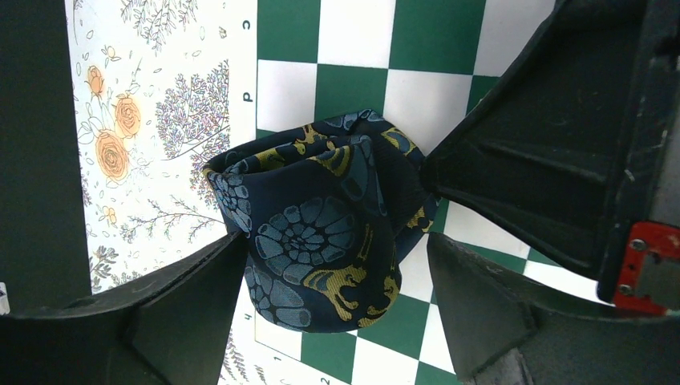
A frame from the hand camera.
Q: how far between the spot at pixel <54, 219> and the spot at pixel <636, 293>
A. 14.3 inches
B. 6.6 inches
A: A. 14.3 inches
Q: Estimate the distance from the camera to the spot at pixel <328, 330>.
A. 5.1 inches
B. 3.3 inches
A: A. 5.1 inches
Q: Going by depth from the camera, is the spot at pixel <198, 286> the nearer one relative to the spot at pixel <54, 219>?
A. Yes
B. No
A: A. Yes
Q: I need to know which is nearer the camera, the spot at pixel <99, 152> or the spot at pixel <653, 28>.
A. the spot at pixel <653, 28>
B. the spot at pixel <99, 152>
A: A. the spot at pixel <653, 28>
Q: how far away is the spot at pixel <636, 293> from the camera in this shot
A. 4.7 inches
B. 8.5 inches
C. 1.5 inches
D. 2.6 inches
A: D. 2.6 inches
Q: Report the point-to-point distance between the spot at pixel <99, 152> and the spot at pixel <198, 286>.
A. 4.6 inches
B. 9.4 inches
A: B. 9.4 inches
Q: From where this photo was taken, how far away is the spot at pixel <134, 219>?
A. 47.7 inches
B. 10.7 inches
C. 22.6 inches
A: B. 10.7 inches
